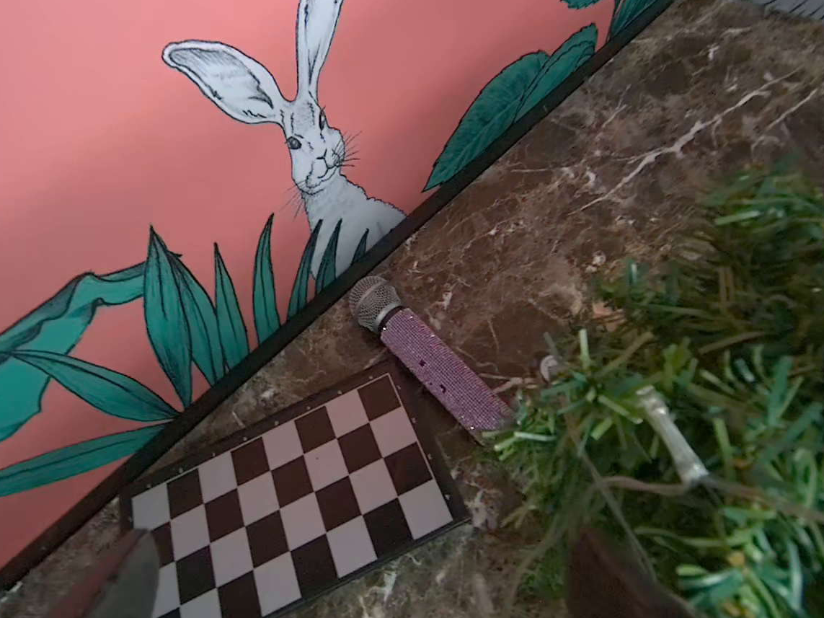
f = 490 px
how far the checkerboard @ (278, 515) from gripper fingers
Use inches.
13.5 in.
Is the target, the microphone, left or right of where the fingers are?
Right.
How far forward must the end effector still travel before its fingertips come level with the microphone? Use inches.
11.3 in.
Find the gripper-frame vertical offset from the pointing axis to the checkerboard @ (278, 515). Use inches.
Down: 10.2 in.
